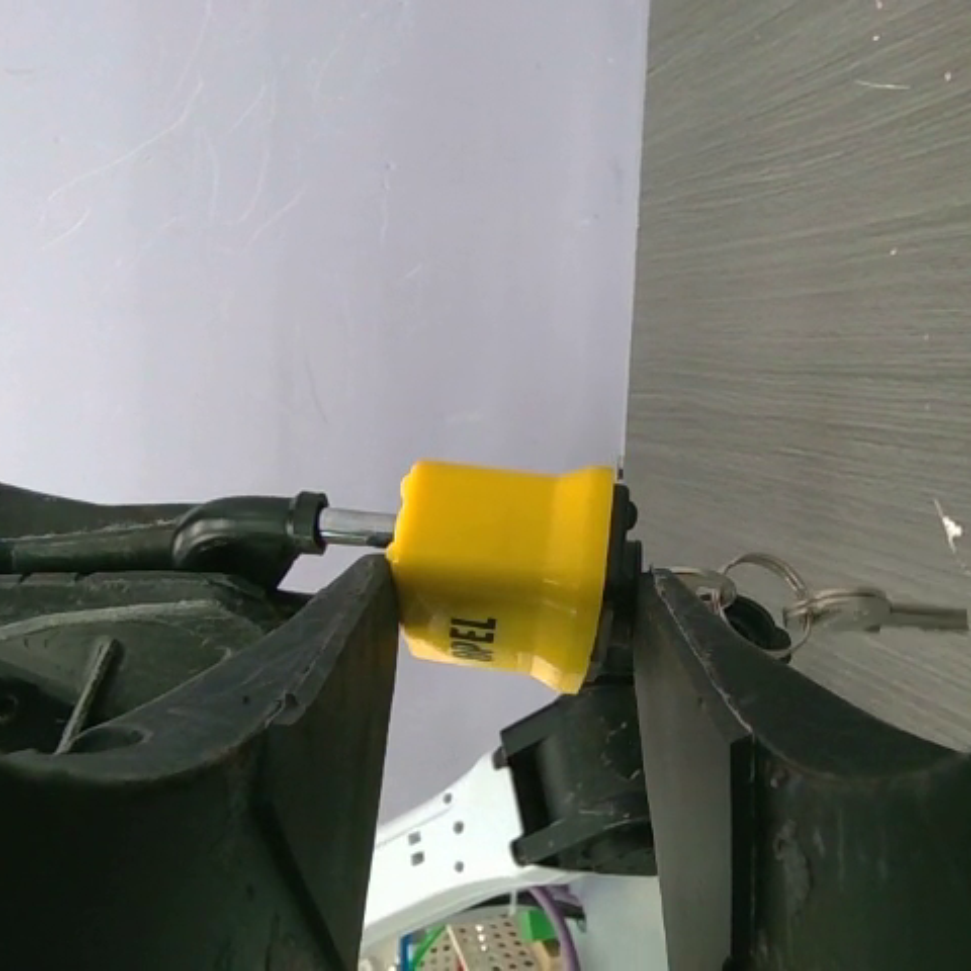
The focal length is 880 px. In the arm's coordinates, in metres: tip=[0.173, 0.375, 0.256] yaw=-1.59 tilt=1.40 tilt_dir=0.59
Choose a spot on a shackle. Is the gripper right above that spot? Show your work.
Shackle: at (247, 531)
Where the gripper would land: right of the picture
Error right in the picture: about -0.015 m
Error up in the picture: about 0.009 m
Picture right, in the arm's axes = (cos(yaw), sin(yaw)) = (cos(-1.59), sin(-1.59)) = (-0.019, -1.000)
Picture up, in the arm's axes = (-sin(yaw), cos(yaw)) = (1.000, -0.019)
Move = error right * picture right + error up * picture up = -0.015 * (-0.019, -1.000) + 0.009 * (1.000, -0.019) = (0.009, 0.015) m
Target = tip + move = (0.173, 0.375) + (0.009, 0.015) = (0.182, 0.390) m
Distance to move = sqrt(0.009^2 + 0.015^2) = 0.017 m
Lined up (within 0.02 m)? 0.017 < 0.02, so yes
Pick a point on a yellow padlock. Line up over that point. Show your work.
Yellow padlock: at (506, 573)
Where the gripper would land: right of the picture
Error right in the picture: about 0.015 m (measured parallel to the ground, though from here the point appears left of the landing spot)
Error up in the picture: about 0.002 m
Picture right, in the arm's axes = (cos(yaw), sin(yaw)) = (cos(-1.59), sin(-1.59)) = (-0.019, -1.000)
Picture up, in the arm's axes = (-sin(yaw), cos(yaw)) = (1.000, -0.019)
Move = error right * picture right + error up * picture up = 0.015 * (-0.019, -1.000) + 0.002 * (1.000, -0.019) = (0.002, -0.015) m
Target = tip + move = (0.173, 0.375) + (0.002, -0.015) = (0.175, 0.360) m
Distance to move = sqrt(0.002^2 + (-0.015)^2) = 0.015 m
Lined up before moving (within 0.02 m)? 0.015 < 0.02, so yes
